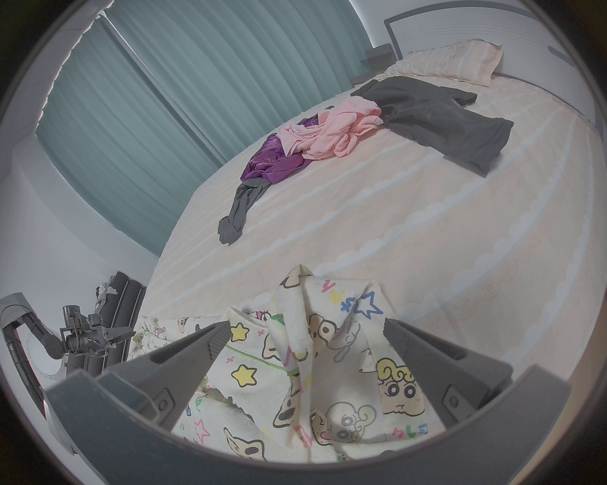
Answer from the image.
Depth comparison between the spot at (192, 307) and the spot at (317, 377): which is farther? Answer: The spot at (192, 307)
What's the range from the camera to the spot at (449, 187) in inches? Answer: 5.9 inches
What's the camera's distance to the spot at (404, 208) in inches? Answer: 6.6 inches
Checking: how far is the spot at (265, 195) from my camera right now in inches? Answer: 14.4 inches
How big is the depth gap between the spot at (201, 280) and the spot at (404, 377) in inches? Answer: 8.3 inches
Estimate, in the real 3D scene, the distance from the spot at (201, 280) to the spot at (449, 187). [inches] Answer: 17.1 inches
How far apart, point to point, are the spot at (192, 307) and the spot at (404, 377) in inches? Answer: 13.3 inches
